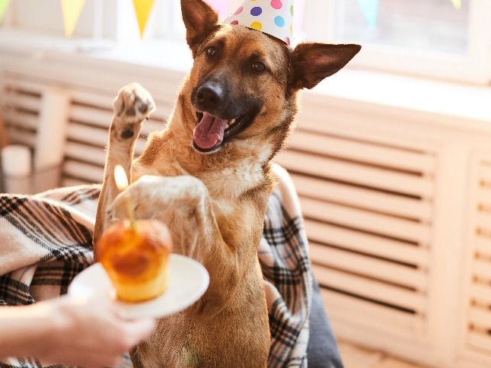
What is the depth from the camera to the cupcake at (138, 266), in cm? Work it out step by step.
Opposite edges: (135, 220), (135, 303)
Actual size across the line of sight ≈ 9.0 cm
Apparent size = 303 − 220 = 83 px
Focal length ≈ 890 px
Depth = focal length × actual size / apparent size = 890 × 9.0 / 83 = 96.5 cm
